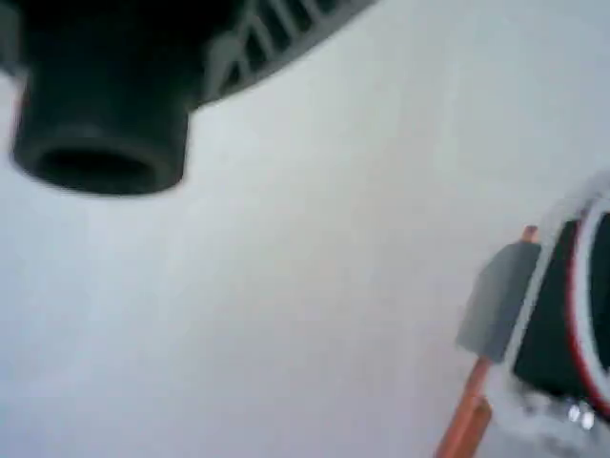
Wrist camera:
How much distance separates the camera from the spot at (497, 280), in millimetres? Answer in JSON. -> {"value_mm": 248}
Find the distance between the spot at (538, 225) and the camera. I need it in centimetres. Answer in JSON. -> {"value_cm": 24.9}
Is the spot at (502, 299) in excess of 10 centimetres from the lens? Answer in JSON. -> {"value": true}
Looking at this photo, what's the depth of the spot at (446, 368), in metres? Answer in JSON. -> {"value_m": 0.249}
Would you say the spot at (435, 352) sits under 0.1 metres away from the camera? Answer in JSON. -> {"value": false}
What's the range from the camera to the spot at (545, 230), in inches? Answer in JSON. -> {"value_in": 9.8}
